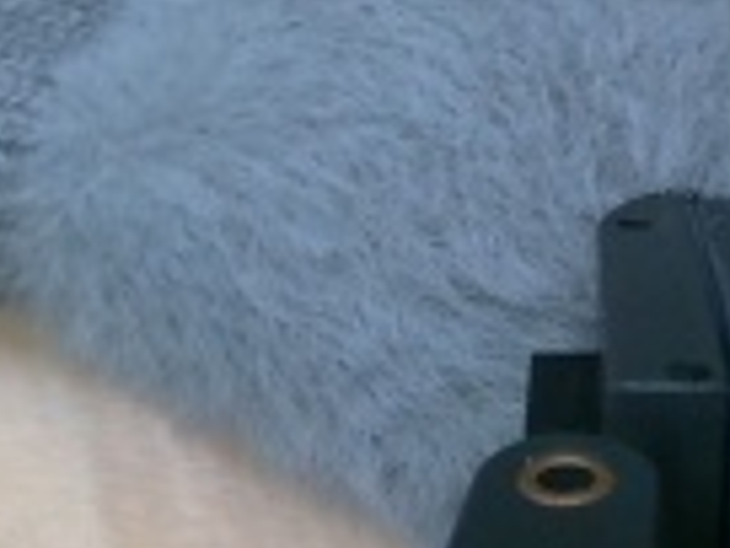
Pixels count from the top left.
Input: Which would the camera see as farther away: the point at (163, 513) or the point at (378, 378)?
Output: the point at (163, 513)
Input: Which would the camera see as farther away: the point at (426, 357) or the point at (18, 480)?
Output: the point at (18, 480)
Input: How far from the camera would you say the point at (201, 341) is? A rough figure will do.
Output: 11 cm
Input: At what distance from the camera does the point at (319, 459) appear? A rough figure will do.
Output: 11 cm
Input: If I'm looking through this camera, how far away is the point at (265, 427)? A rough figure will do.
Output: 12 cm
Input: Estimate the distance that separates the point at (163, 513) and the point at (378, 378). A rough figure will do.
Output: 4 cm
